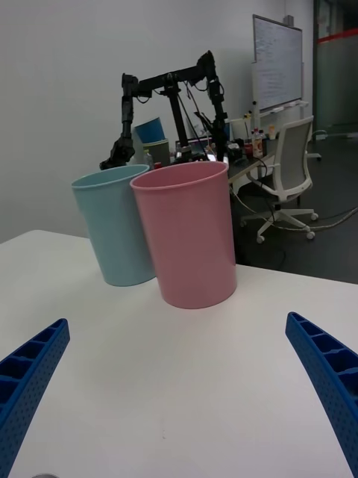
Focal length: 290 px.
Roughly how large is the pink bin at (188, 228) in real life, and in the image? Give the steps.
Physical size ≈ 26.5 cm
Edges: (177, 165), (199, 307)
Size in the image = √((199 - 177)² + (307 - 165)²) = 144 px
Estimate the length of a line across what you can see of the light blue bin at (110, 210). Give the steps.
Physical size ≈ 26.3 cm
Edges: (109, 168), (116, 285)
Size in the image = √((116 - 109)² + (285 - 168)²) = 117 px
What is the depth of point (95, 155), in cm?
192.6
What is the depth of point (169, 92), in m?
1.020
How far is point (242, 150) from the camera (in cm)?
236.2
